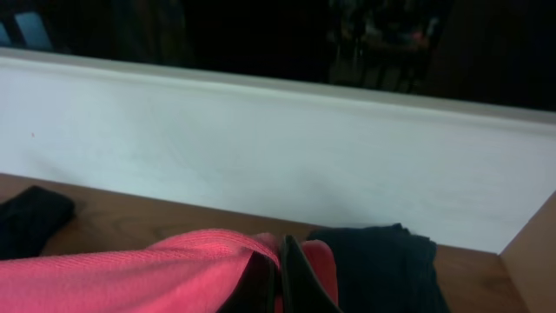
**Which is closer to the camera if you compare the point at (x=490, y=157) and the point at (x=45, y=202)? Reply in plain English.**
The point at (x=490, y=157) is closest.

**Depth of the point at (x=157, y=99) from the viewer, in inches? Reply in plain English.**
I'd say 23.9 inches.

**Can you see whether the point at (x=393, y=205) or the point at (x=535, y=147) is farther from the camera? Reply in plain English.**
I think the point at (x=393, y=205).

**Could you estimate how far the point at (x=16, y=54) is from the camera, in inches? Reply in plain English.**
Maybe 24.8 inches.

**Let me know the depth of the point at (x=433, y=166). Use inches. Reply in plain English.**
I'd say 23.8 inches.

